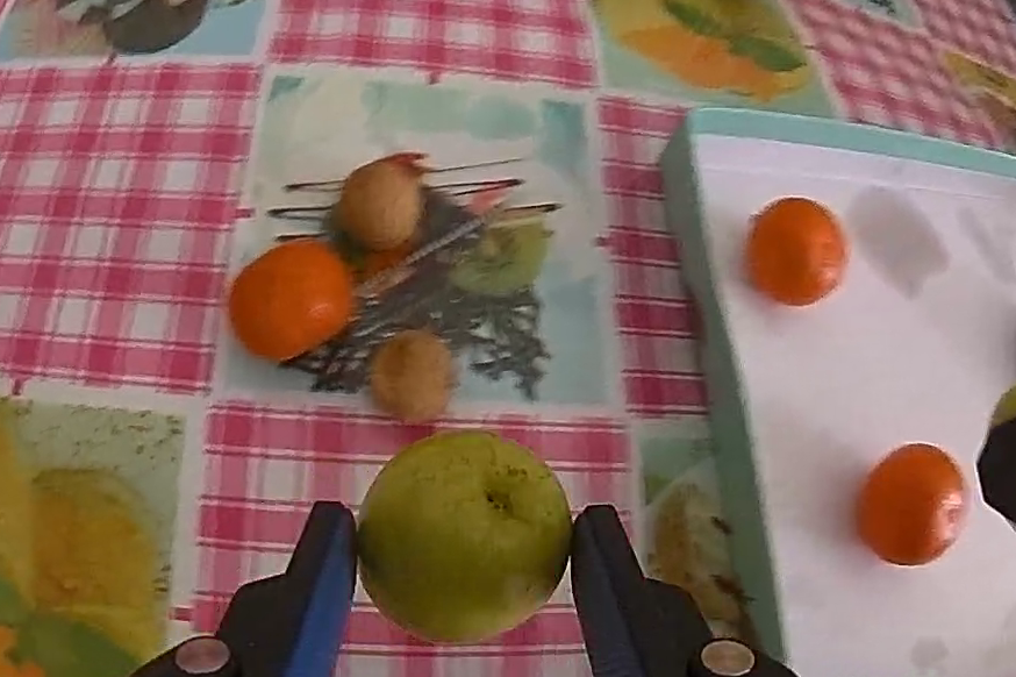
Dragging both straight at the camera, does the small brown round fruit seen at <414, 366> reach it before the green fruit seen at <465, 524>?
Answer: no
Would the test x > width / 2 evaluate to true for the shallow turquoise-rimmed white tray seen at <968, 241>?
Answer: yes
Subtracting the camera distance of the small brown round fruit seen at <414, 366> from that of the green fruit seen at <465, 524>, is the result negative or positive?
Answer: negative
